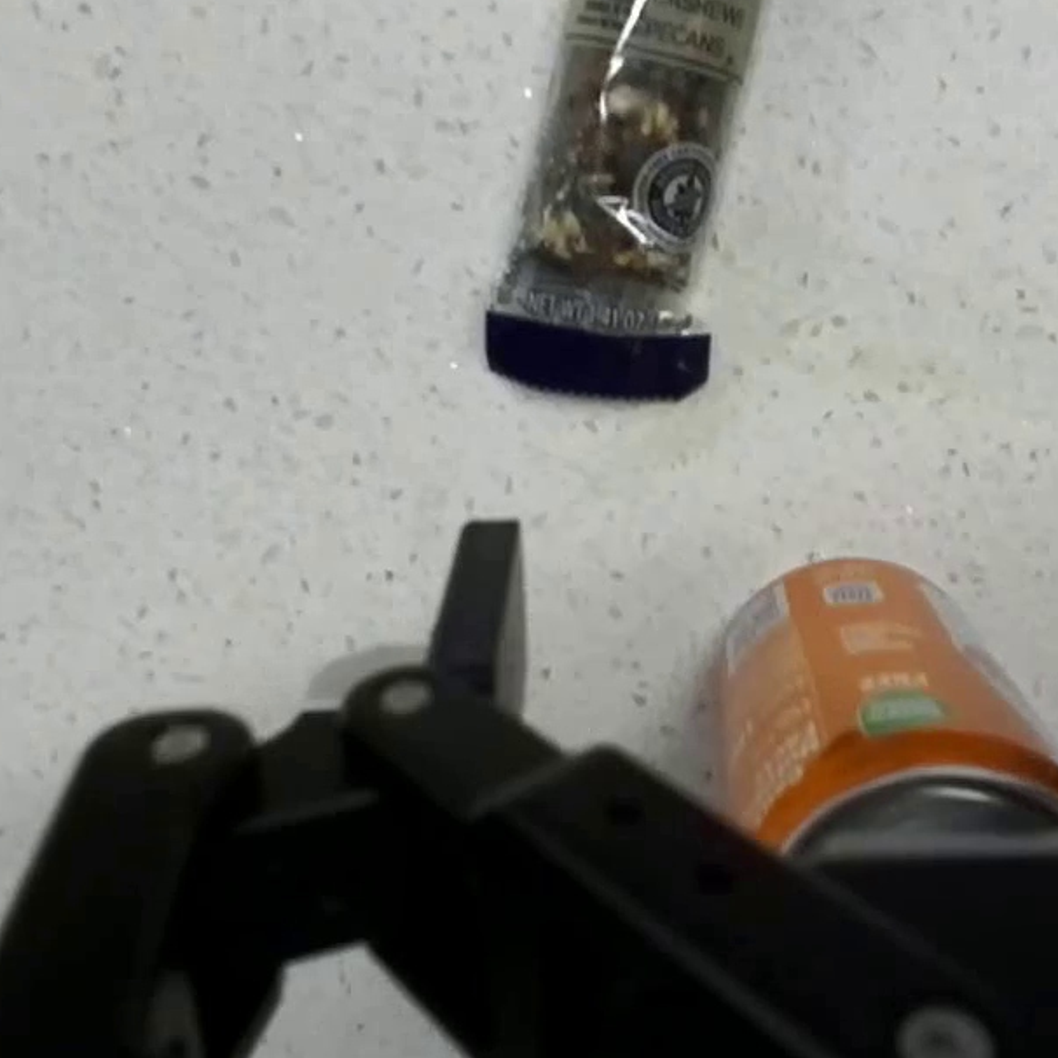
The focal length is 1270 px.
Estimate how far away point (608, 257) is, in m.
0.244
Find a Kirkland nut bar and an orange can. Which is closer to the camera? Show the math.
Kirkland nut bar: pixel (589, 327), depth ≈ 25.3 cm
Orange can: pixel (884, 734), depth ≈ 17.7 cm
Depths: 17.7 < 25.3
Answer: orange can
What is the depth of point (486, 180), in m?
0.260
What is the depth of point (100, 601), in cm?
27.6
